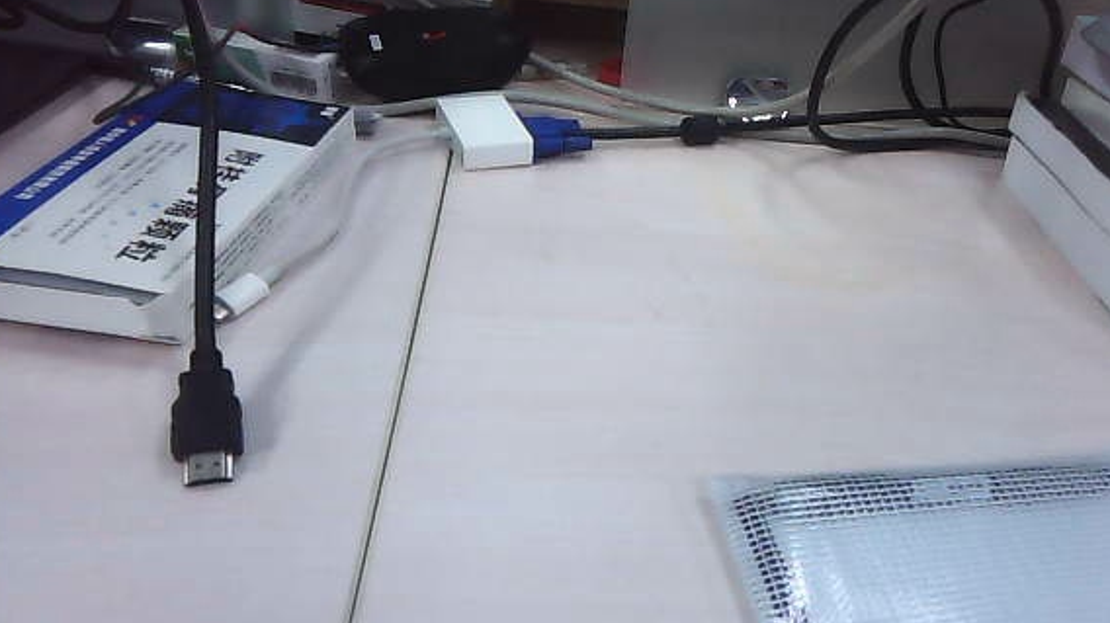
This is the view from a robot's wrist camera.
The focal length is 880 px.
1. What is the distance between the camera and the black plug near 208,440 in m? Roughly is fine.
0.27 metres
2. Need to know how long the black plug near 208,440 is before moving on. Give it in m. Roughly is fine.
0.04 metres
